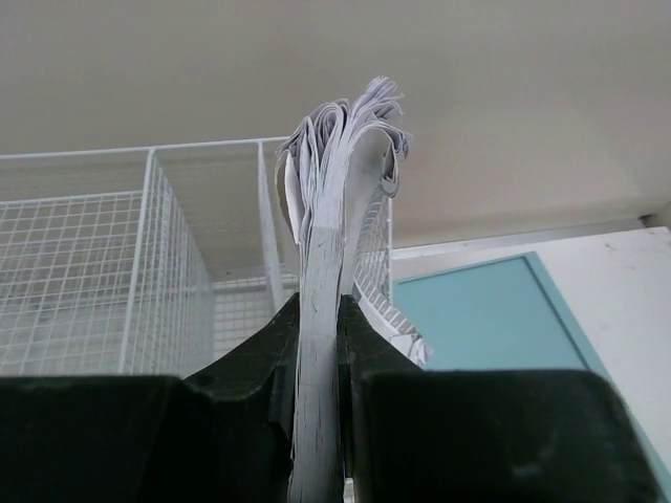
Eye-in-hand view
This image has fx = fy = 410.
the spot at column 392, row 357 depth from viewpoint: 8.6 cm.
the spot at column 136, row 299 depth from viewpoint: 26.5 cm.
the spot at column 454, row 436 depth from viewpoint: 3.1 cm.
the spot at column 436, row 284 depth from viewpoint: 38.1 cm.
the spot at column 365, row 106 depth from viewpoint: 16.0 cm.
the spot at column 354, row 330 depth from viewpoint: 10.4 cm.
